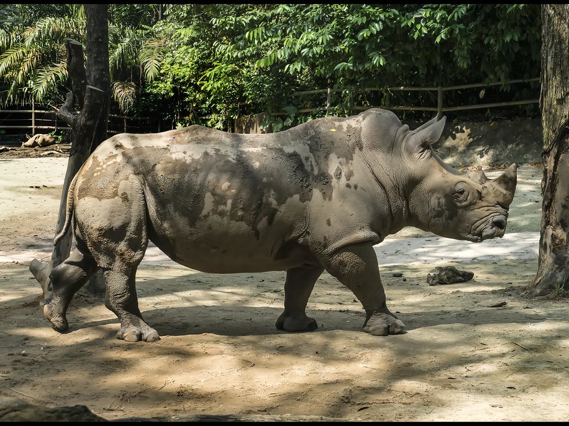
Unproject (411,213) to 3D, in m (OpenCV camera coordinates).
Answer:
(1.13, 0.01, 6.16)

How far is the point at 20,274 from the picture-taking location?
28.8 ft

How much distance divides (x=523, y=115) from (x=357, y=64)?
512cm

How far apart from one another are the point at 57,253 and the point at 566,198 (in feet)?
17.5

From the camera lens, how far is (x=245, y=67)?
23.2 meters

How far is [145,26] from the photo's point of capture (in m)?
28.9

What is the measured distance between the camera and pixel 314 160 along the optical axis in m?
5.90

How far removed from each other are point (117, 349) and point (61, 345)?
1.75 feet

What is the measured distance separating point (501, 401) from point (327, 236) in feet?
6.50

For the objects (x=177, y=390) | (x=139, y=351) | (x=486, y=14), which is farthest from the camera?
(x=486, y=14)

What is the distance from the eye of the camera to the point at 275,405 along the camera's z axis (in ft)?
14.2

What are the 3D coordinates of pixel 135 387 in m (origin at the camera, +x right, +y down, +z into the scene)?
(-1.00, 1.18, 4.67)

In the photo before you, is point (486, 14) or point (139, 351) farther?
point (486, 14)

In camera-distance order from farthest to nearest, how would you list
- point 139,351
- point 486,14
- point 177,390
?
point 486,14 > point 139,351 > point 177,390

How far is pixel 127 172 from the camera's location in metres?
5.66

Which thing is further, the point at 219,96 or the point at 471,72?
the point at 219,96

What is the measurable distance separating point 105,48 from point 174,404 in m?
4.49

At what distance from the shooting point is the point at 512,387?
15.0 ft

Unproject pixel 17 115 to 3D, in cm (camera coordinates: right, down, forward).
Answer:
(-1084, -399, 2825)

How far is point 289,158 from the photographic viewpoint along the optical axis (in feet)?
19.2

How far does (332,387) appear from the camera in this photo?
4.62 m

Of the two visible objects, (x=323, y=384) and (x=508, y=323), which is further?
(x=508, y=323)

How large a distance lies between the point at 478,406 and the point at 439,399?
249mm
